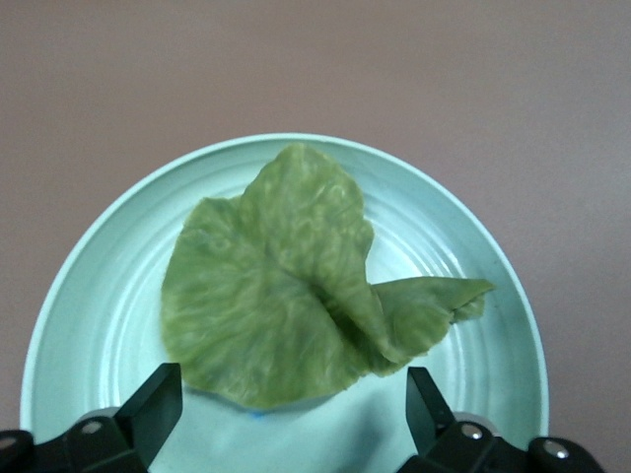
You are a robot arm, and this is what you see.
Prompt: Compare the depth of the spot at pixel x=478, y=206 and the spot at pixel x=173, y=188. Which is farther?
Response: The spot at pixel x=478, y=206.

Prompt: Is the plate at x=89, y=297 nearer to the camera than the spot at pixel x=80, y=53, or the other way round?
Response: The plate at x=89, y=297.

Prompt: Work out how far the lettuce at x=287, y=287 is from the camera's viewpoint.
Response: 16.8cm.

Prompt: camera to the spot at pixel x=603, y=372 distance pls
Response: 18.5cm.

